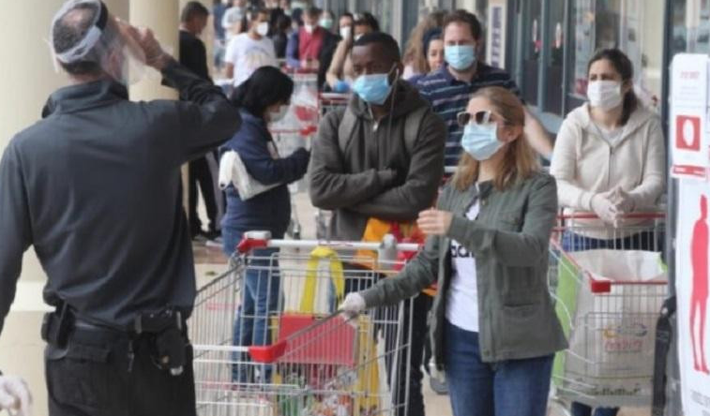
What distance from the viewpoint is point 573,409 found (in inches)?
447

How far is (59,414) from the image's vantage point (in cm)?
737

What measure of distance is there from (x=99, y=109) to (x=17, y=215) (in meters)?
0.39

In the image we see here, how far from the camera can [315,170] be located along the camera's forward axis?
1032 cm

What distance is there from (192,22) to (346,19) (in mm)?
8889

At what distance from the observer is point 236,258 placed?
29.3 feet

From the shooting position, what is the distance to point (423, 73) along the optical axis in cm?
1562

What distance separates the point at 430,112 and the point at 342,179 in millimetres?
503

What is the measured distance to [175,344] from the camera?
7.30 m

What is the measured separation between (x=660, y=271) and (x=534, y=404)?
2242mm

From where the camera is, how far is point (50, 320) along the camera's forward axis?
7.38m

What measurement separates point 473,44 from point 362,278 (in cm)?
316

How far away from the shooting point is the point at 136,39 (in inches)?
297

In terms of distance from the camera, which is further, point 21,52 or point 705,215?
point 21,52

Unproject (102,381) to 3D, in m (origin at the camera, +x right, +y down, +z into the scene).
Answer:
(-0.72, 0.50, 7.23)

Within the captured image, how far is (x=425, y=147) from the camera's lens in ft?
33.5

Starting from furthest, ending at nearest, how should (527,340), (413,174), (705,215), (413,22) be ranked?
1. (413,22)
2. (413,174)
3. (527,340)
4. (705,215)

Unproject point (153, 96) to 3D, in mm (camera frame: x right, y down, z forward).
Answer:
(-1616, -898, 20306)

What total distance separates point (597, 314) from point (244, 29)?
30274 mm

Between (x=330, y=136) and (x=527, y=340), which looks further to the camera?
(x=330, y=136)

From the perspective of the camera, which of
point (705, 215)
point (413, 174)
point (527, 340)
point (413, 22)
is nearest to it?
point (705, 215)

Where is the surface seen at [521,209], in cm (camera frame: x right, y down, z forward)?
(54, 0, 829)

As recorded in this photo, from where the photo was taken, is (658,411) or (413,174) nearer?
(658,411)
